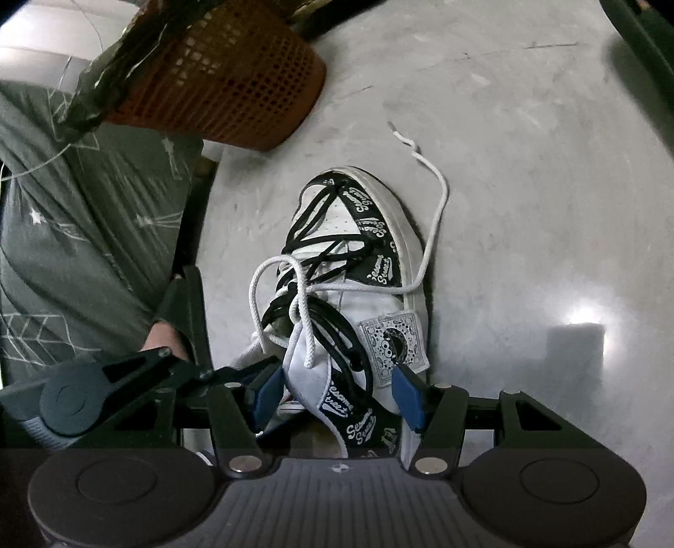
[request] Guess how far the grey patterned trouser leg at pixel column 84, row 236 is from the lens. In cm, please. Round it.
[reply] about 37 centimeters
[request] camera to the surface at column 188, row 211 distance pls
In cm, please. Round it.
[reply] about 61 centimeters
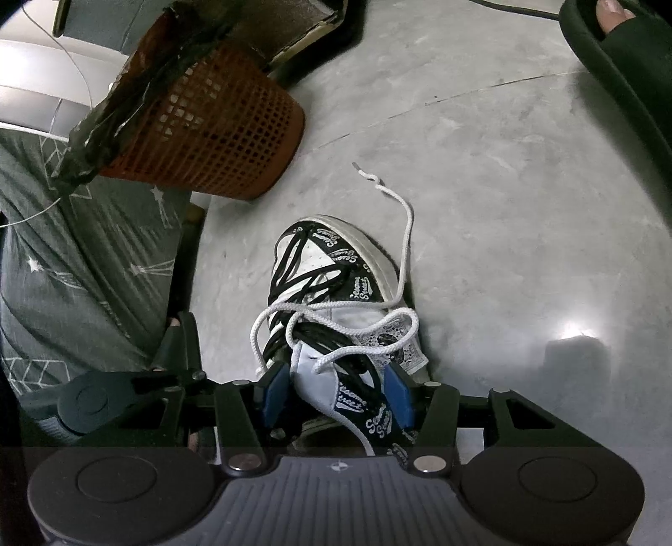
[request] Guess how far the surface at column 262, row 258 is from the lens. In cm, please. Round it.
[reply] about 42 centimeters
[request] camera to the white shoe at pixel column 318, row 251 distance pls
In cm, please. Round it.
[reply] about 26 centimeters
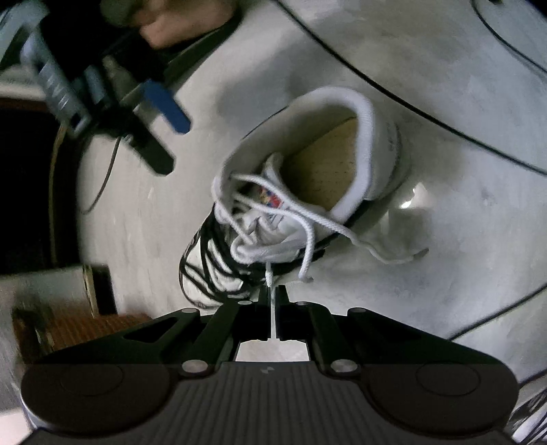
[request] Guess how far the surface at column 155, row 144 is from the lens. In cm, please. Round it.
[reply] about 15 centimeters
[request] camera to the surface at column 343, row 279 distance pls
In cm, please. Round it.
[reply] about 24 centimeters
